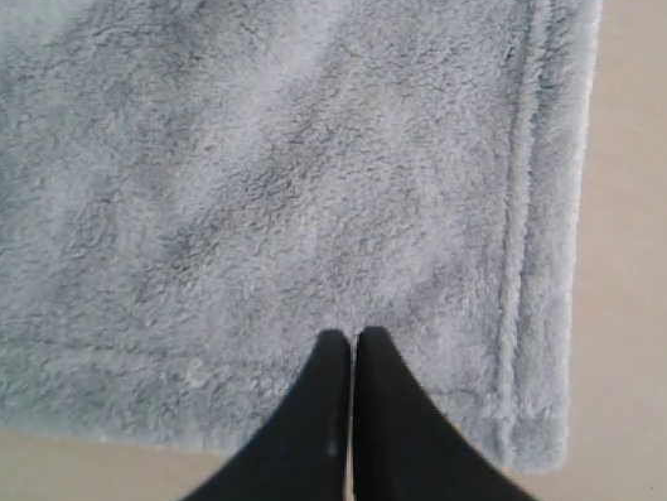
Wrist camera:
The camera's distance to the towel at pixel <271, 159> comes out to 7 inches.
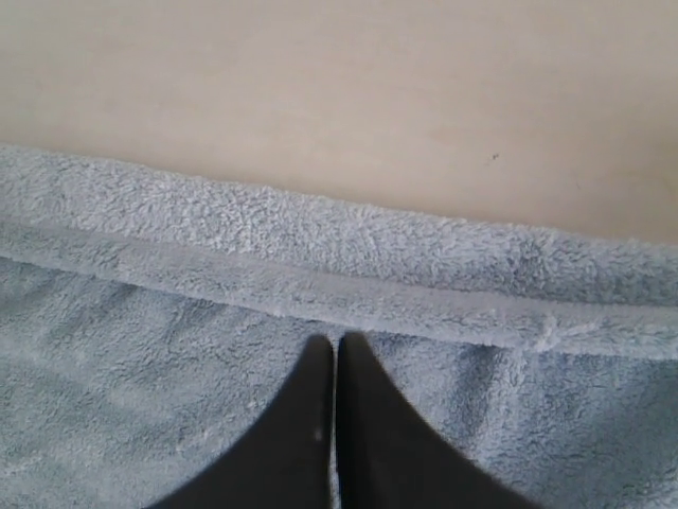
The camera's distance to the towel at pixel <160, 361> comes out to 9 inches.
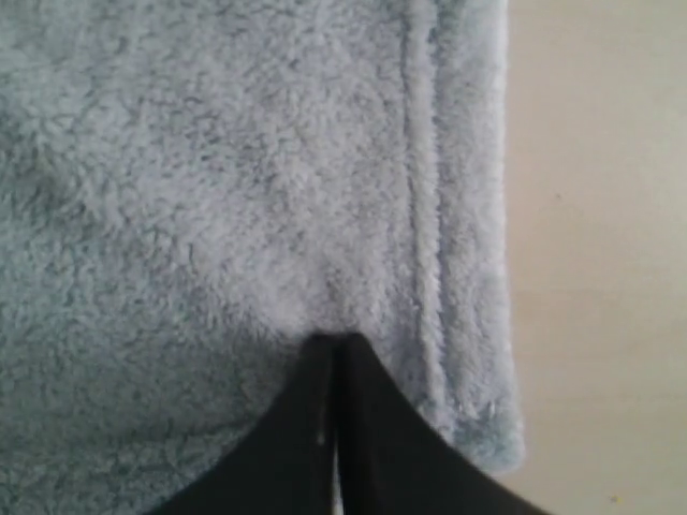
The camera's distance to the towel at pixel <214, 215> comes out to 4 inches.
